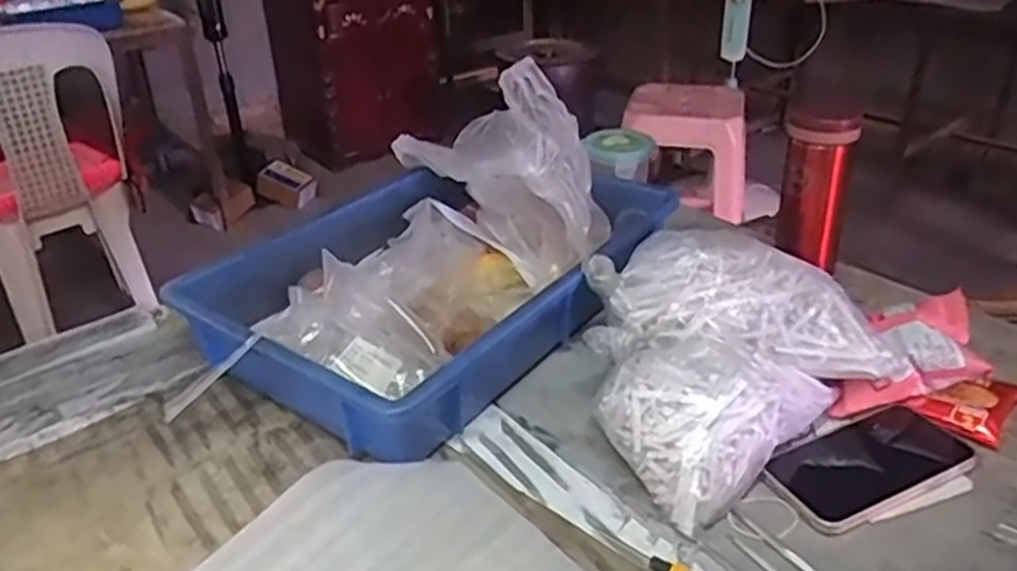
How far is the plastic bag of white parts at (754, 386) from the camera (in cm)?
61.7
